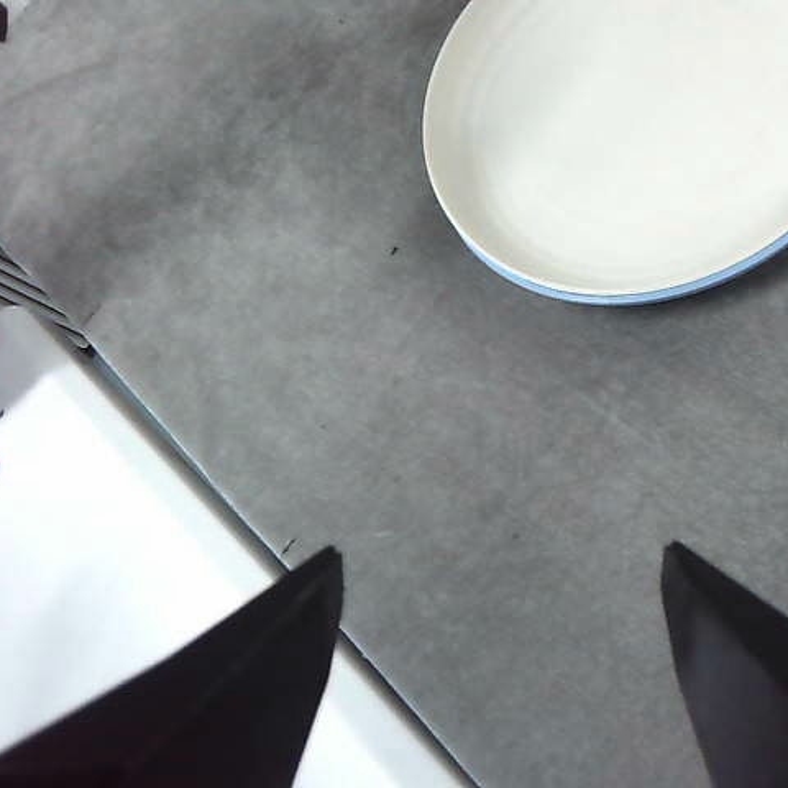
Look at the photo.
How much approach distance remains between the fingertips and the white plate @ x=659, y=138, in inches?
10.1 in

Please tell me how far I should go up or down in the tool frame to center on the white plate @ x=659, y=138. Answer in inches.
Up: 2.2 in

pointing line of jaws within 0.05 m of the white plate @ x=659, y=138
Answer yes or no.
No

